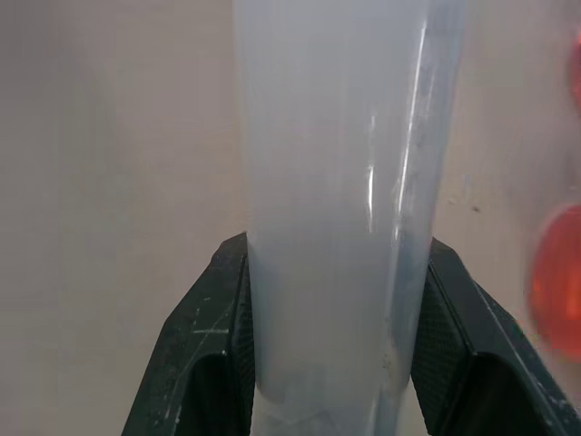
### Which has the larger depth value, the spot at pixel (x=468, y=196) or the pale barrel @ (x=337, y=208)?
spot at pixel (x=468, y=196)

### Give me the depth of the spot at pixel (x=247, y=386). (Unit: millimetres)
65

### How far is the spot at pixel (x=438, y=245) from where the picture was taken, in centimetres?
7.0

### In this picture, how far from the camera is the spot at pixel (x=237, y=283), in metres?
0.065

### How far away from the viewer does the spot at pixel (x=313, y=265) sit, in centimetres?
6.6

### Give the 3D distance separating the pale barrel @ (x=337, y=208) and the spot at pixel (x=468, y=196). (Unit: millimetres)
116

